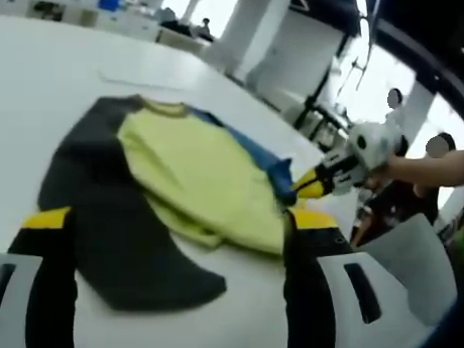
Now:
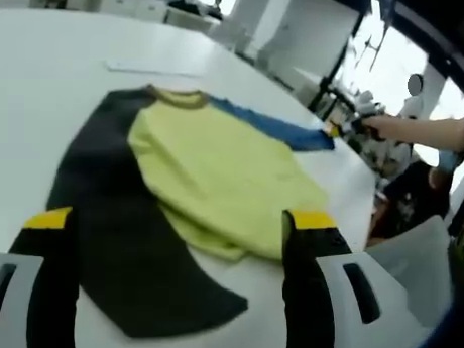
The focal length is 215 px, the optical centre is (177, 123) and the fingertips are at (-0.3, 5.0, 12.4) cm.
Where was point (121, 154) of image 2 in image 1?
[109, 150]
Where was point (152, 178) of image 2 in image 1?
[138, 170]
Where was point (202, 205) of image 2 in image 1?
[182, 196]
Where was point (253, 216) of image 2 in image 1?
[230, 208]
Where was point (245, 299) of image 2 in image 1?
[222, 278]
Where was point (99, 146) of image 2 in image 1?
[89, 144]
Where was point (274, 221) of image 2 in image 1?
[250, 213]
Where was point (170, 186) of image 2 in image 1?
[155, 178]
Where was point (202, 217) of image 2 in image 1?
[183, 206]
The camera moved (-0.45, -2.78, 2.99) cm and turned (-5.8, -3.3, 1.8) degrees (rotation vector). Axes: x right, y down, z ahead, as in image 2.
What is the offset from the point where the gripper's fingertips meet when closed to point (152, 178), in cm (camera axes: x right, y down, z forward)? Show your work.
Same point in image 1: (138, 170)
Lens distortion: small
With the camera's turn undone = (138, 170) rotated by (5.8, 3.3, -1.8) degrees = (152, 148)
Disparity in y = 148 - 178 = -30 px
Pixels from centre = 148 - 123 = 25 px
Depth = (focal length · move down - pixels from centre · move ahead) / disparity = (215 · (-2.78) - 25 · 2.99) / (-30) = (-597.7 - 74.75) / (-30) = -672.45 / (-30) = 22.4 cm
Right of the camera ≈ -2.7 cm
Down from the camera ≈ 5.9 cm
Offset = (right, down, depth) - fingertips = (-2.7, 5.9, 22.4) - (-0.3, 5.0, 12.4) = (-2.4, 0.9, 10.0) cm
Between the fingers? no
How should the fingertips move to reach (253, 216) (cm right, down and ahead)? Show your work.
Same point in image 1: (230, 208)
Lens distortion: too large to triangulate
Depth by eye ≈ 21.1 cm
Right of the camera ≈ 8.4 cm
Down from the camera ≈ 10.3 cm
Offset = (right, down, depth) - fingertips = (8.4, 10.3, 21.1) - (-0.3, 5.0, 12.4) = (8.7, 5.3, 8.7) cm
Between the fingers? no
